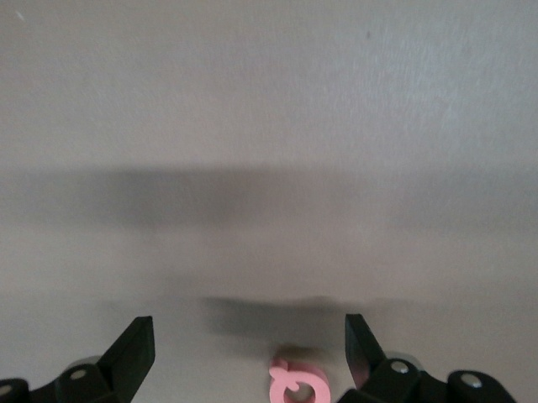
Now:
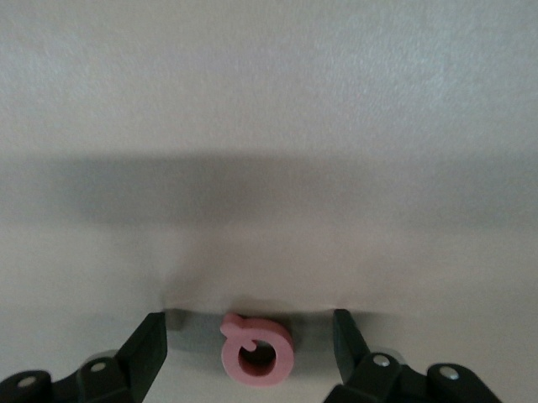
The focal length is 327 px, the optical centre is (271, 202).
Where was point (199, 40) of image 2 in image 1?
[257, 142]
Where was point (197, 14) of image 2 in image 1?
[255, 122]
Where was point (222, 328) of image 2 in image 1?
[270, 371]
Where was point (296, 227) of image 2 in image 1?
[332, 288]
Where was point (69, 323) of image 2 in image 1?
hidden
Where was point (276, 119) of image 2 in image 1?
[317, 203]
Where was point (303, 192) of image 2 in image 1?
[338, 261]
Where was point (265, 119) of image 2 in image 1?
[308, 203]
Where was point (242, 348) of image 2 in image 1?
[287, 388]
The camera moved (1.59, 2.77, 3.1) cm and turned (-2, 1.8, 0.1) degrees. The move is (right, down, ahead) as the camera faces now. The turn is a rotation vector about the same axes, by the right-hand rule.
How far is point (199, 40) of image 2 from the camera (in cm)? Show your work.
Match in image 1: (257, 142)
Lens distortion: small
Without the rotation = (257, 142) rotated by (2, -1.8, -0.1) degrees = (246, 130)
Disparity in y = 130 − 40 = 90 px
Pixels from centre = 130 − 202 = -72 px
Depth = (focal length × move down − pixels from centre × move ahead) ÷ disparity = (327 × 2.77 − (-72) × 3.1) ÷ 90 = (905.79 − (-223.2)) ÷ 90 = 1128.99 ÷ 90 = 12.5 cm
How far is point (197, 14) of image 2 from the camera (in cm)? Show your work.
Match in image 1: (255, 122)
Lens distortion: small
Without the rotation = (255, 122) rotated by (2, -1.8, -0.1) degrees = (244, 110)
Disparity in y = 110 − 14 = 96 px
Pixels from centre = 110 − 202 = -92 px
Depth = (focal length × move down − pixels from centre × move ahead) ÷ disparity = (327 × 2.77 − (-92) × 3.1) ÷ 96 = (905.79 − (-285.2)) ÷ 96 = 1190.99 ÷ 96 = 12.4 cm
